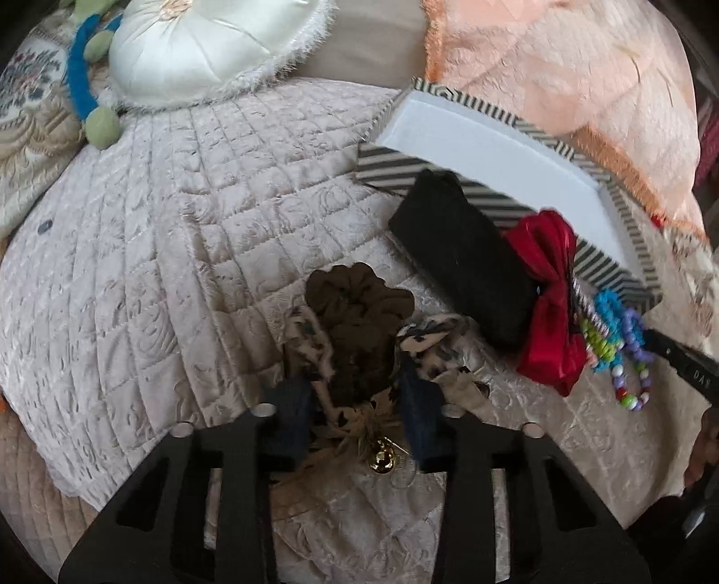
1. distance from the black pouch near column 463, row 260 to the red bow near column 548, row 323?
around 5.5 centimetres
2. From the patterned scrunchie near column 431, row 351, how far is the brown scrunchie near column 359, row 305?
around 3.8 centimetres
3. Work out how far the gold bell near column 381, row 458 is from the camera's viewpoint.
around 9.9 centimetres
